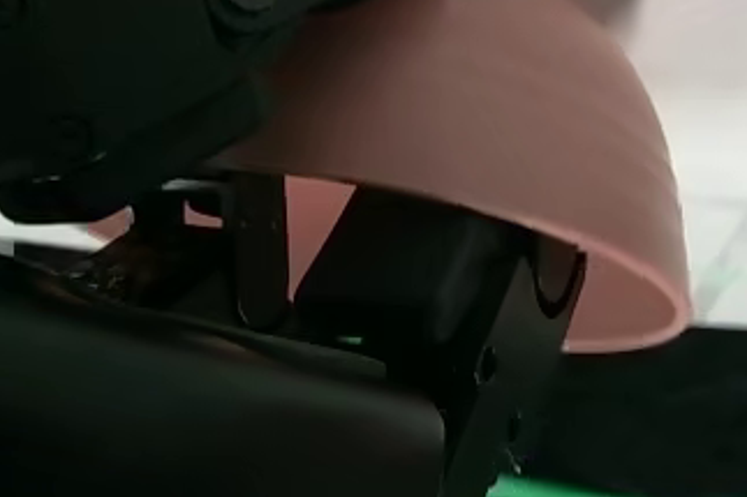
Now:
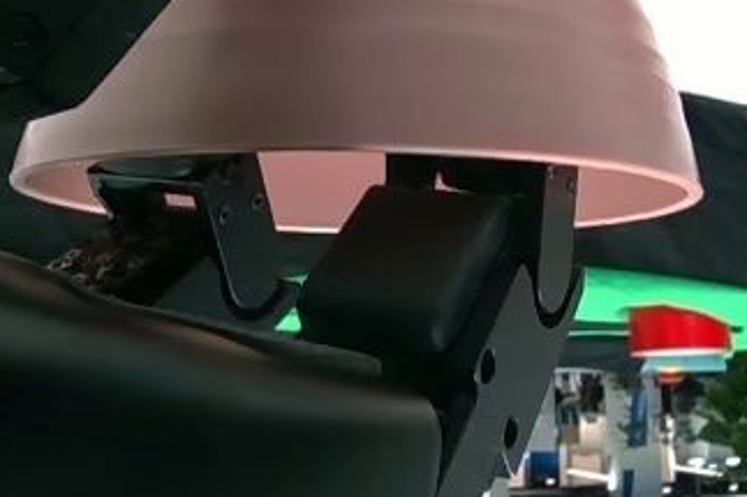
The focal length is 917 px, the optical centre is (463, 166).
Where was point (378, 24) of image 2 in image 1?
moved
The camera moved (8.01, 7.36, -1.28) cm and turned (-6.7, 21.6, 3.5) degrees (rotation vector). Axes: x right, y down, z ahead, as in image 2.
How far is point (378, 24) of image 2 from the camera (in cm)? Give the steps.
Same point in image 1: it moved, so can't triangulate
Estimated depth ~ 11.3 cm
